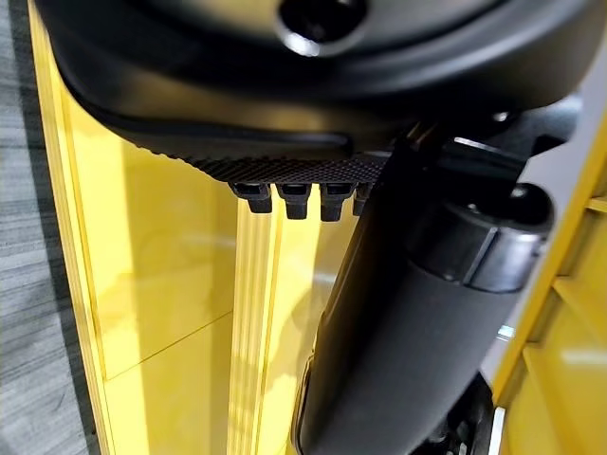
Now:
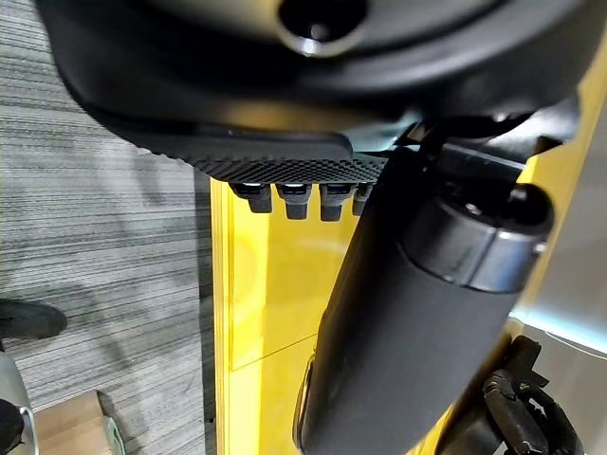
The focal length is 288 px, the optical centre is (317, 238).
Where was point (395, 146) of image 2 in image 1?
on the gripper
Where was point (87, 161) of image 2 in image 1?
out of view
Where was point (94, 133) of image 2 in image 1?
out of view
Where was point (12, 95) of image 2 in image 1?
out of view
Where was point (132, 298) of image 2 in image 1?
out of view
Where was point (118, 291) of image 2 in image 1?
out of view
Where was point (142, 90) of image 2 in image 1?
on the gripper
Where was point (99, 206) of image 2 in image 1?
out of view
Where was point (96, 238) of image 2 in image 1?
out of view
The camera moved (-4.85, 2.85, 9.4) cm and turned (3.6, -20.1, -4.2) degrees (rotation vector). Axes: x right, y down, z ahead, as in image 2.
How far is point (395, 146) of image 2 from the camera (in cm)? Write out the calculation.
Match in image 1: it moves with the camera, so can't triangulate
Depth ≈ 7.4 cm
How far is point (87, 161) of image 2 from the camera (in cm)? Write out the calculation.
Match in image 1: out of view, so can't triangulate
Depth ≈ 50.1 cm
